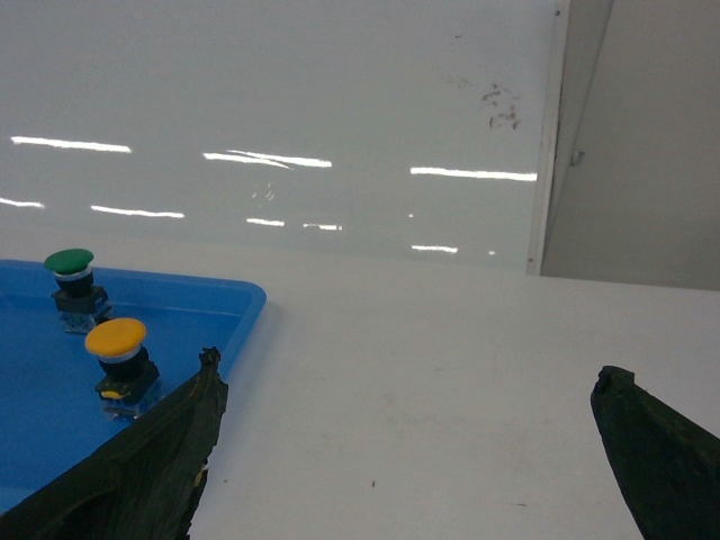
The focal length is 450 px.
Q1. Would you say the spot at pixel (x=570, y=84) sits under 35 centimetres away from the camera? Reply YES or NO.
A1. NO

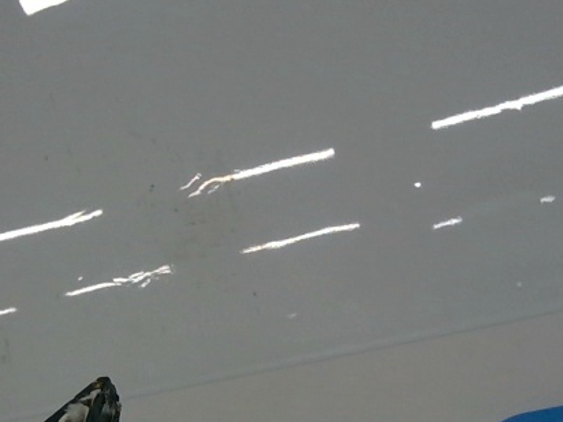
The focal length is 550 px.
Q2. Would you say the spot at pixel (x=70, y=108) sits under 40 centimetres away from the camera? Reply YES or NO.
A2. NO

